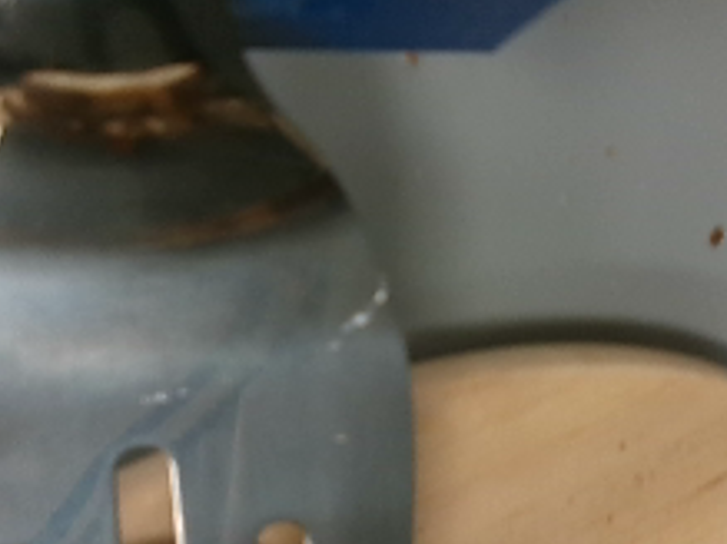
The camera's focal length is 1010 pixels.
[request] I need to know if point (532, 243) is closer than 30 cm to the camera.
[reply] yes
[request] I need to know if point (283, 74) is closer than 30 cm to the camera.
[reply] yes
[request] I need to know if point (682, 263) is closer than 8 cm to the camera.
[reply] no
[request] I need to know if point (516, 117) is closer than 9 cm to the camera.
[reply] no
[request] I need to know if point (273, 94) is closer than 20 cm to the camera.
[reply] yes
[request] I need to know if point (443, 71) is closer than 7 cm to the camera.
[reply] no
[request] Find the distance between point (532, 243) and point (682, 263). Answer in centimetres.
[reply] 2.3
